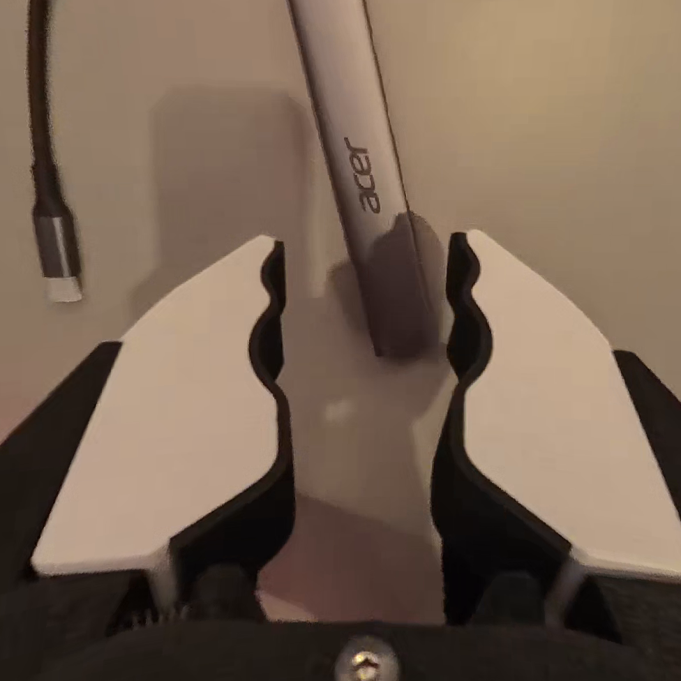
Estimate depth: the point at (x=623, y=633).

5.8 centimeters

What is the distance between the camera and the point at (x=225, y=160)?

17.5 centimeters

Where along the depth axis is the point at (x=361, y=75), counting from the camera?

15.5 centimeters

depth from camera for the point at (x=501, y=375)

8.7 centimeters

